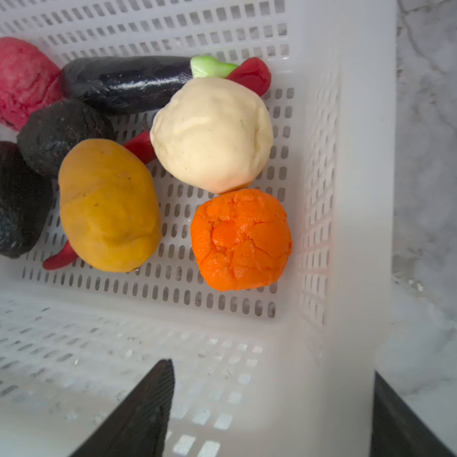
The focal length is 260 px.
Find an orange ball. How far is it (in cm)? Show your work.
Location: (240, 229)
Opposite edges: (193, 250), (289, 230)
Span in the image = sqrt((289 - 193)^2 + (250 - 230)^2) = 98 px
Actual span: about 5.8 cm
Depth = focal length * actual span / span in the image = 260 * 5.8 / 98 = 15.4 cm
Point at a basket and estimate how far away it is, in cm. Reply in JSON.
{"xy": [29, 346], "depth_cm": 16.4}
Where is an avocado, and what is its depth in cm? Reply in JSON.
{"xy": [1, 195], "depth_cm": 19.4}
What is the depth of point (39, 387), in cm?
13.3
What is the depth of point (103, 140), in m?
0.177
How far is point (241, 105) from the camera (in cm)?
14.5
